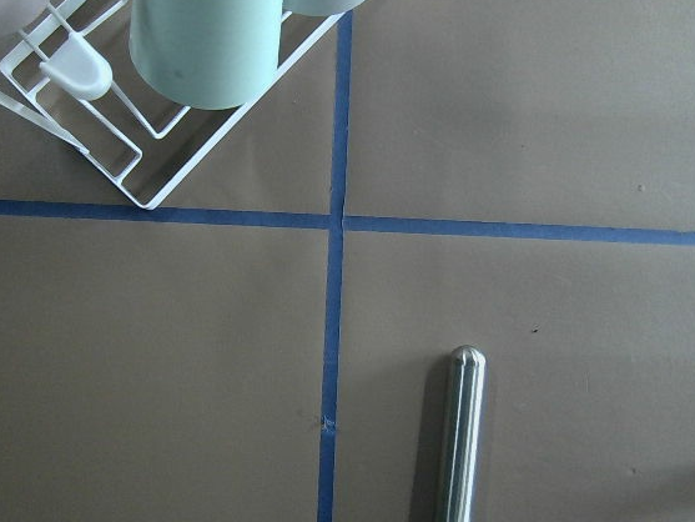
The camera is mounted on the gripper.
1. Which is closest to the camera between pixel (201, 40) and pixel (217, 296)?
pixel (201, 40)
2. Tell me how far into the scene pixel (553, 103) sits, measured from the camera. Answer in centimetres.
39.4 cm
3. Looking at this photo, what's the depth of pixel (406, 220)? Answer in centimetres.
38.5 cm
